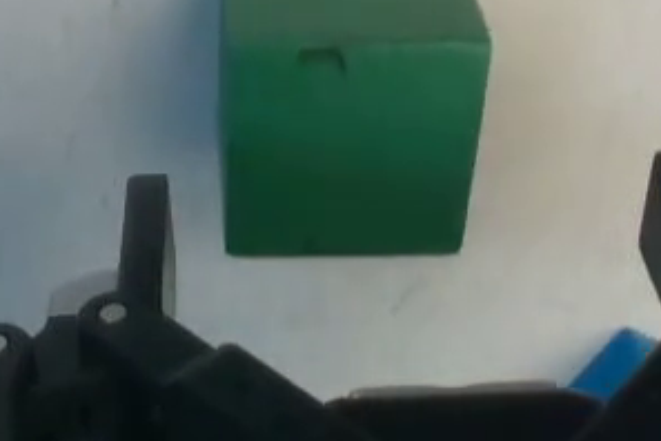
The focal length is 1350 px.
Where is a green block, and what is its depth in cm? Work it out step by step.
Position in the image: (354, 38)
Edge pixels: (221, 97), (483, 94)
Size in pixels = sqrt((483 - 221)^2 + (97 - 94)^2) = 262 px
True size: about 4.9 cm
Depth = focal length * true size / size in pixels = 1350 * 4.9 / 262 = 25.2 cm
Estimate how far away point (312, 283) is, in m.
0.345
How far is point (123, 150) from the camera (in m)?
0.318
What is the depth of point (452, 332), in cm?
35.7
